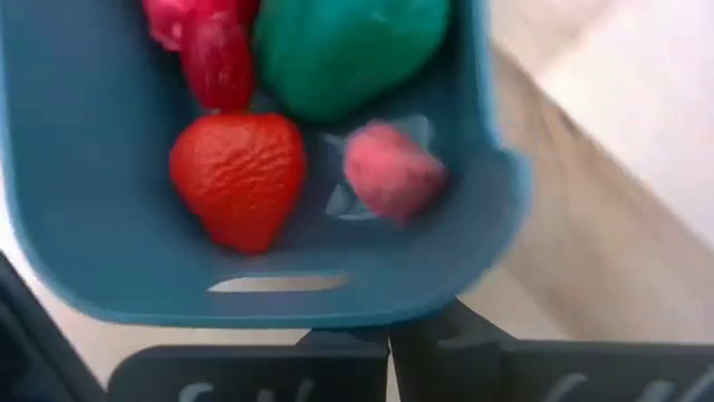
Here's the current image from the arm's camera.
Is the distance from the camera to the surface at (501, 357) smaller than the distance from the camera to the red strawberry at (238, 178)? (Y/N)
Y
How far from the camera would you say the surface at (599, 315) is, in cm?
11.2 cm
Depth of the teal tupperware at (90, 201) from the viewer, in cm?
9.5 cm
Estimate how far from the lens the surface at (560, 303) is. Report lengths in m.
0.115 m
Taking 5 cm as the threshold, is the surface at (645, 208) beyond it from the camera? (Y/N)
Y
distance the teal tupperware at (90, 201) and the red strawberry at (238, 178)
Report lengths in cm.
3.8 cm
